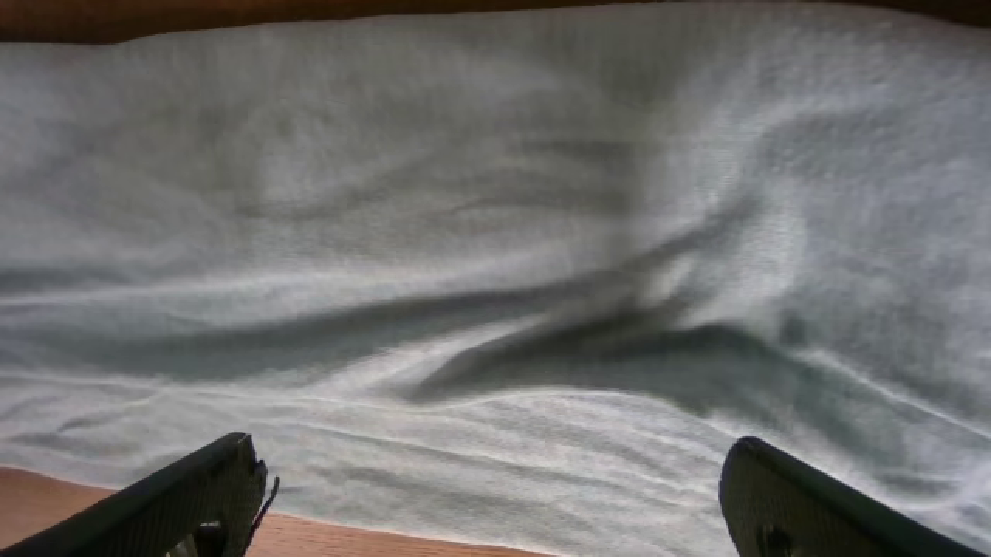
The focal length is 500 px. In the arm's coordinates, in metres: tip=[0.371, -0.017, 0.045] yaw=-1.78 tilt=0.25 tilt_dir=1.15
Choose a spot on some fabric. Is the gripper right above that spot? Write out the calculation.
Fabric: at (497, 252)
Spot straight below the gripper: (538, 331)
Offset right in the picture ≈ -0.012 m
Offset up in the picture ≈ 0.023 m
Picture right, in the arm's axes = (cos(yaw), sin(yaw)) = (cos(-1.78), sin(-1.78)) = (-0.208, -0.978)
Picture up, in the arm's axes = (-sin(yaw), cos(yaw)) = (0.978, -0.208)
Move = offset right · picture right + offset up · picture up = -0.012 · (-0.208, -0.978) + 0.023 · (0.978, -0.208) = (0.025, 0.007) m
New position = tip + move = (0.371, -0.017) + (0.025, 0.007) = (0.396, -0.010) m
Distance to move = √(0.025² + 0.007²) = 0.026 m
Lined up (within 0.02 m)? 0.026 ≥ 0.02, so no
